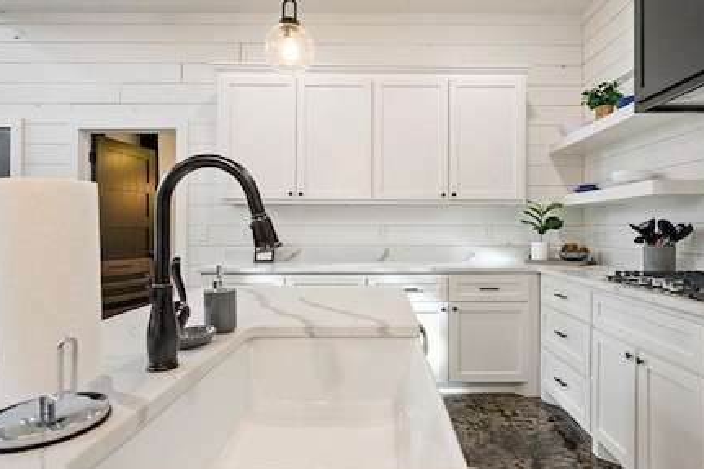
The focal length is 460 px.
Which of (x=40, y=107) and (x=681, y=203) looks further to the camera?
(x=40, y=107)

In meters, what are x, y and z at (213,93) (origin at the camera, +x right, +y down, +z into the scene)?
(-1.11, -1.14, 3.78)

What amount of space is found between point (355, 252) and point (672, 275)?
7.33 feet

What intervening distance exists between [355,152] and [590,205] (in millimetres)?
1807

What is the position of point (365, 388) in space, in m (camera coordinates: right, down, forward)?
(0.04, 0.38, 1.12)

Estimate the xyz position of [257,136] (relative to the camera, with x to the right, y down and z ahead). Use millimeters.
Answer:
(-690, -727, 3424)

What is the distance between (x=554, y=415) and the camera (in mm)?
2775

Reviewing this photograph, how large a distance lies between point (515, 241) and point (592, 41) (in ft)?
5.43

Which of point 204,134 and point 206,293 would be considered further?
point 204,134

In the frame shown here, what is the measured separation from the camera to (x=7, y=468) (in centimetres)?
51

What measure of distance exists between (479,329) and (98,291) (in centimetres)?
280

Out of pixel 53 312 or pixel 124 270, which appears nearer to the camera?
pixel 53 312

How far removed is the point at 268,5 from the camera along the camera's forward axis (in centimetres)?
363

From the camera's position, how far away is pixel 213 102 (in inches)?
149

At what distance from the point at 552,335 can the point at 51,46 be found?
4.41 m

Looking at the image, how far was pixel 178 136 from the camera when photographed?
3.79m

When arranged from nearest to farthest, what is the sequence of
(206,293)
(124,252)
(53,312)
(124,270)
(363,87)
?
1. (53,312)
2. (206,293)
3. (124,270)
4. (363,87)
5. (124,252)

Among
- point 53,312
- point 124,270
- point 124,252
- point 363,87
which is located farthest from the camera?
point 124,252

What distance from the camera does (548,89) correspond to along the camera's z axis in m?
3.59

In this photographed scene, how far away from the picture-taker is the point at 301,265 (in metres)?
3.28

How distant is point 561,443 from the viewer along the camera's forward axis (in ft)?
7.97

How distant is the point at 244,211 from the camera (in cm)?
374

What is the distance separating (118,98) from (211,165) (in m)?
3.53
